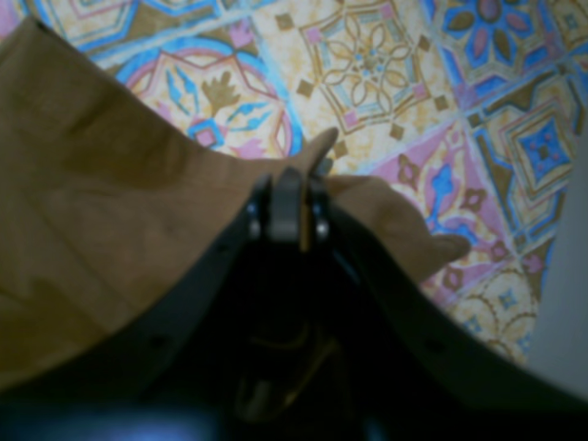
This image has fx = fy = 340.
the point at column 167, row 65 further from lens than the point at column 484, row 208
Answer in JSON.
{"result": false}

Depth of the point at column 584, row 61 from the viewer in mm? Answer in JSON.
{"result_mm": 221}

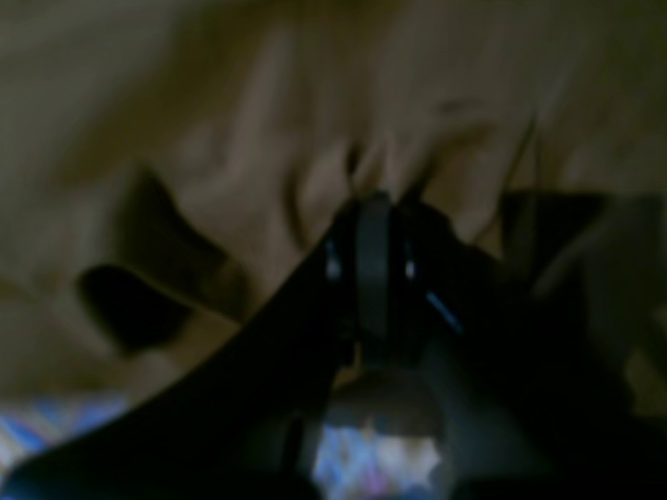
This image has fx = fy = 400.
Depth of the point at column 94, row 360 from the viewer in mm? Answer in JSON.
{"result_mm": 151}

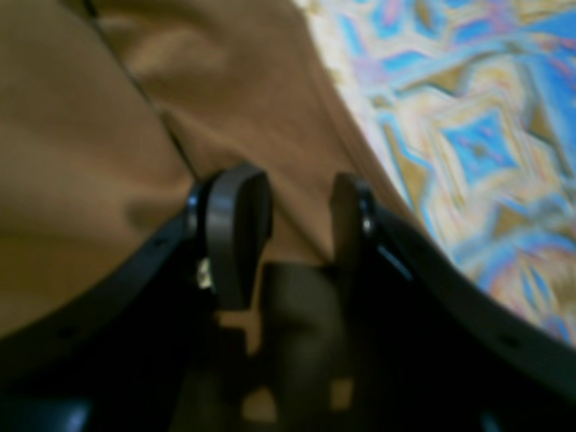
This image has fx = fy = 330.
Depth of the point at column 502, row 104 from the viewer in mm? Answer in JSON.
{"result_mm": 163}

